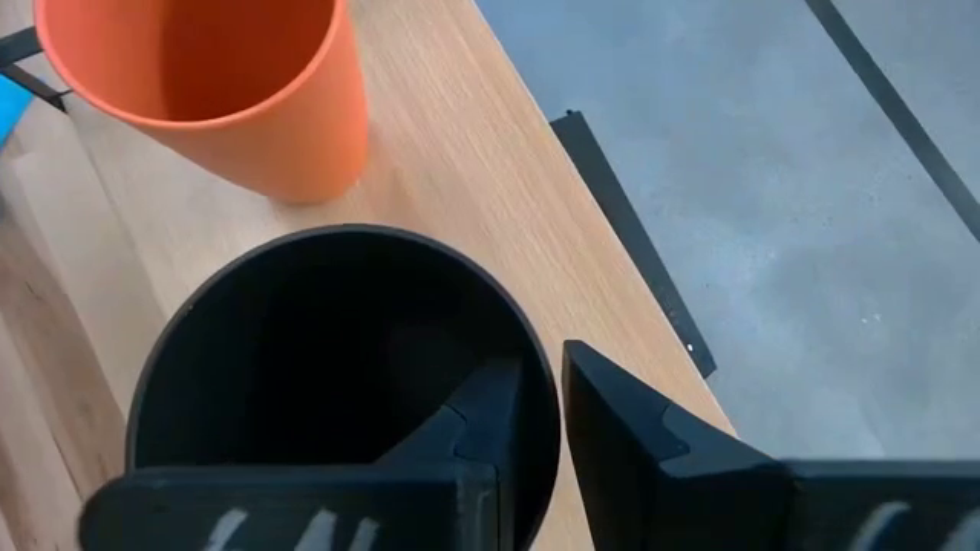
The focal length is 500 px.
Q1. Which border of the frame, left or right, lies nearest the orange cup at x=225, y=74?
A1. left

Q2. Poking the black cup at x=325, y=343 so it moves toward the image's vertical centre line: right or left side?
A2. left

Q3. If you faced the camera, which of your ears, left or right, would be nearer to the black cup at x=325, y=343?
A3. right

